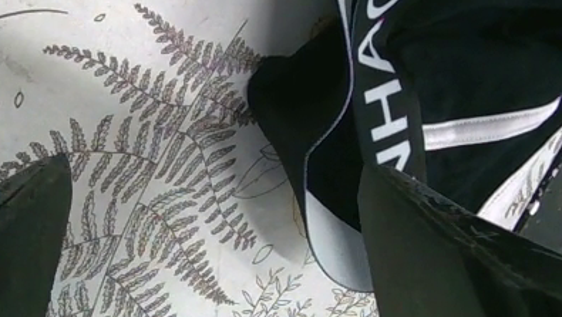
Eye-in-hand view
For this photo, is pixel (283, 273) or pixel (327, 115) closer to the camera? pixel (327, 115)
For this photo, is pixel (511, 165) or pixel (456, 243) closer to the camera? pixel (456, 243)
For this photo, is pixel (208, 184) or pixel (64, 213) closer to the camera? pixel (64, 213)
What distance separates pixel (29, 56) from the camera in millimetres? 154
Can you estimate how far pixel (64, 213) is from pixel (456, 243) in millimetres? 92
